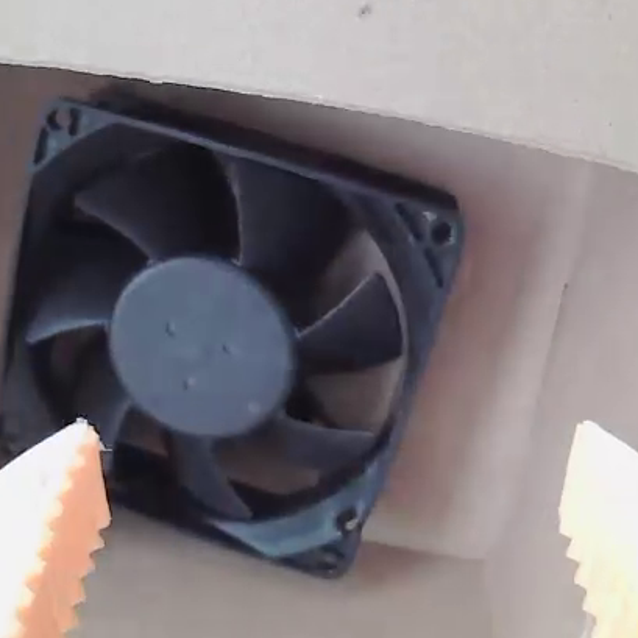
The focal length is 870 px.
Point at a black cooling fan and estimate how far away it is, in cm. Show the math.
Location: (223, 359)
Edges: (19, 263), (411, 394)
Size in pixels = sqrt((411 - 19)**2 + (394 - 263)**2) = 413 px
True size ~ 9.7 cm
Depth = focal length * true size / size in pixels = 870 * 9.7 / 413 = 20.4 cm
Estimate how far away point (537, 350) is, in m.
0.212
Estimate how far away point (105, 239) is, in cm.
19.7
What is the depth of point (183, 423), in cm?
19.7
